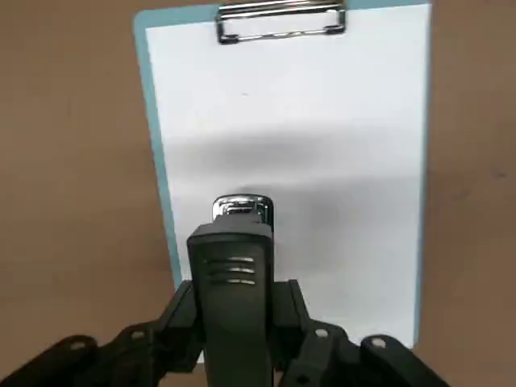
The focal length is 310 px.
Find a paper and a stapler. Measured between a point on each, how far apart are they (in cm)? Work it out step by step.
Paper: at (307, 121), depth ≈ 24.9 cm
Stapler: at (235, 274), depth ≈ 11.1 cm
Difference across the image ≈ 10.0 cm
Depth difference = 24.9 - 11.1 = 13.8 cm
Straight-line distance = √(difference across the image² + depth difference²) = √(10.0² + 13.8²) = 17.0 cm
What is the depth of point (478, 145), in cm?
25.5
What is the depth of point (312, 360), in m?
0.09
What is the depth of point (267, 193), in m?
0.26
